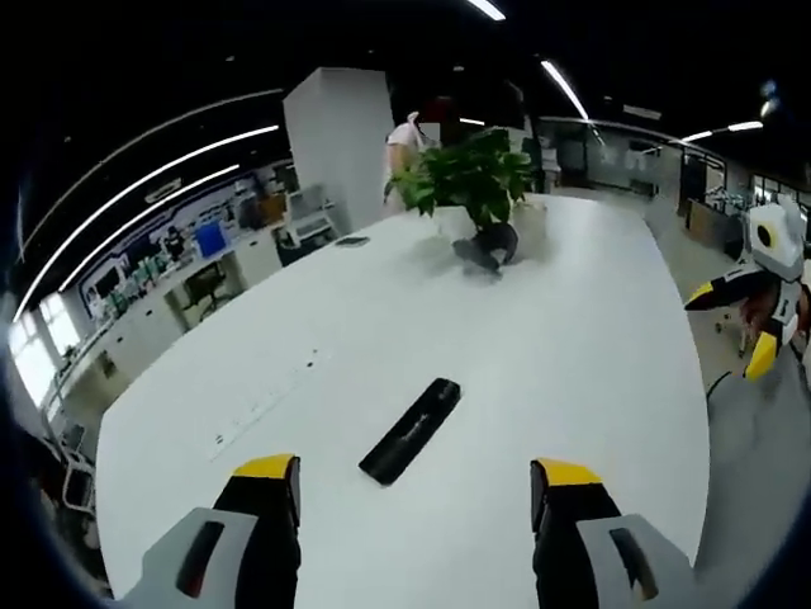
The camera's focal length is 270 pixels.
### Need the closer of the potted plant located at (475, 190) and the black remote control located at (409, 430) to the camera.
The black remote control

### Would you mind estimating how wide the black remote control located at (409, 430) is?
1.6 inches

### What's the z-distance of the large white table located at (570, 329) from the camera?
15.0 inches

